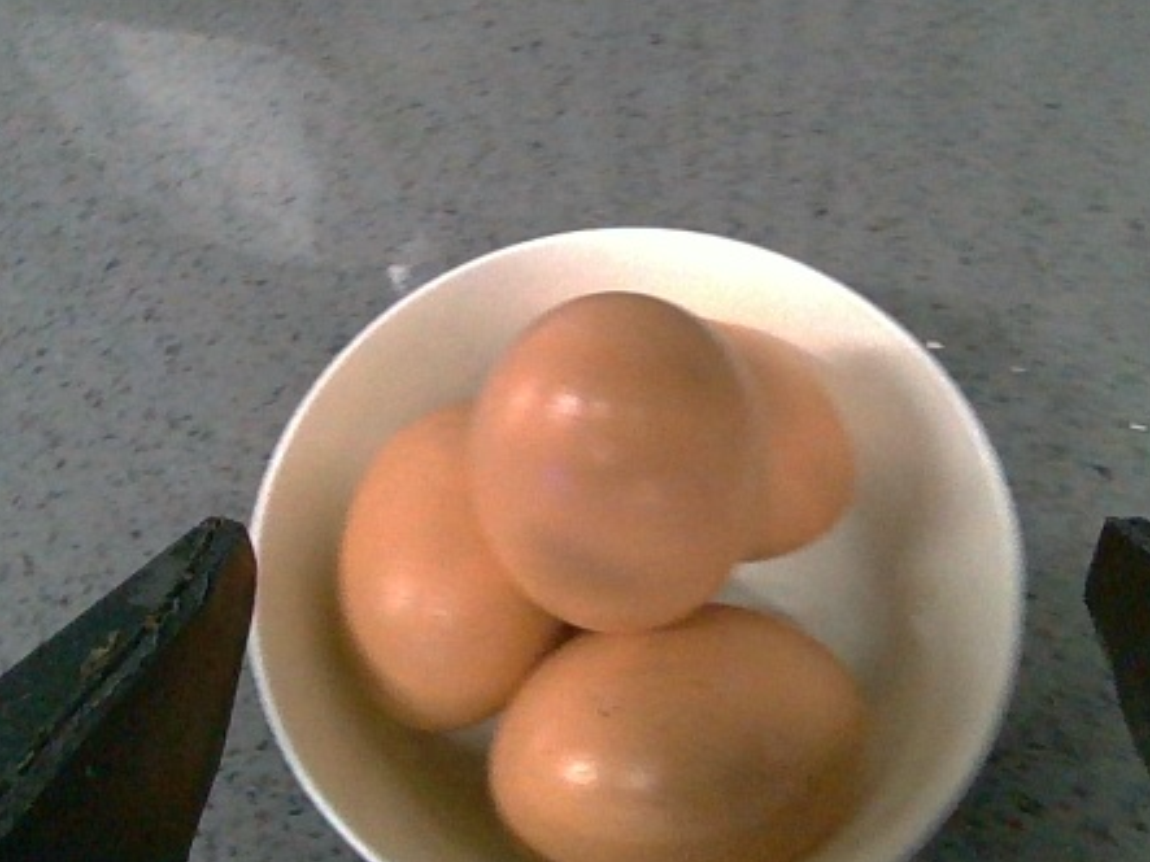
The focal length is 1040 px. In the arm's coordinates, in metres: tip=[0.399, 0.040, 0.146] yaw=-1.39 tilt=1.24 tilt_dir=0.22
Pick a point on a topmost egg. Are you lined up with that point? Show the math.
Topmost egg: pixel (611, 458)
Going straight down, the gripper lands at: (663, 738)
Offset right in the image ≈ -0.004 m
Offset up in the image ≈ 0.023 m
Image right, in the arm's axes = (cos(yaw), sin(yaw)) = (cos(-1.39), sin(-1.39)) = (0.180, -0.984)
Image up, in the arm's axes = (-sin(yaw), cos(yaw)) = (0.984, 0.180)
Move = offset right × image right + offset up × image up = -0.004 × (0.180, -0.984) + 0.023 × (0.984, 0.180) = (0.022, 0.008) m
Goal = tip + move = (0.399, 0.040) + (0.022, 0.008) = (0.421, 0.048) m
Length of the move = √(0.022² + 0.008²) = 0.023 m
Lined up (within 0.02 m)? 0.023 ≥ 0.02, so no
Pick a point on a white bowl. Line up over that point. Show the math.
White bowl: pixel (977, 525)
Going straight down, the gripper lands at: (663, 738)
Offset right in the image ≈ 0.049 m
Offset up in the image ≈ 0.030 m
Image right, in the arm's axes = (cos(yaw), sin(yaw)) = (cos(-1.39), sin(-1.39)) = (0.180, -0.984)
Image up, in the arm's axes = (-sin(yaw), cos(yaw)) = (0.984, 0.180)
Move = offset right × image right + offset up × image up = 0.049 × (0.180, -0.984) + 0.030 × (0.984, 0.180) = (0.038, -0.043) m
Goal = tip + move = (0.399, 0.040) + (0.038, -0.043) = (0.437, -0.003) m
Length of the move = √(0.038² + (-0.043)²) = 0.057 m
Lined up before moving (within 0.02 m)? 0.057 ≥ 0.02, so no
